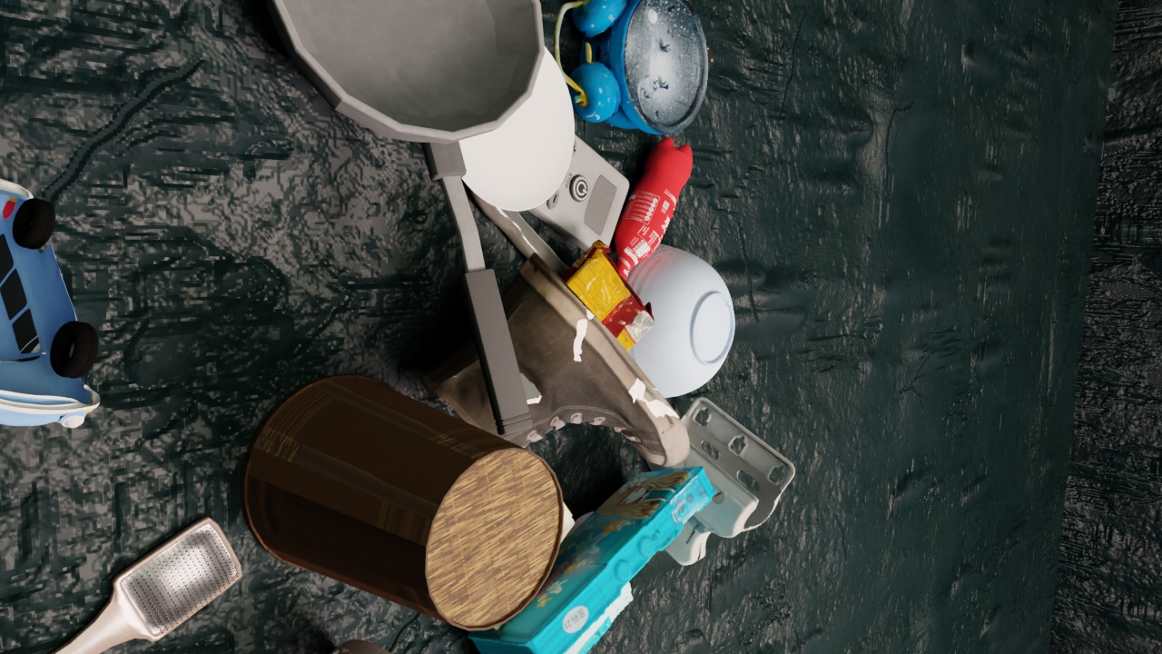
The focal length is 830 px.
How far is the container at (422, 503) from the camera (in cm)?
50.8
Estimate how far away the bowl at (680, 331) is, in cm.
77.3
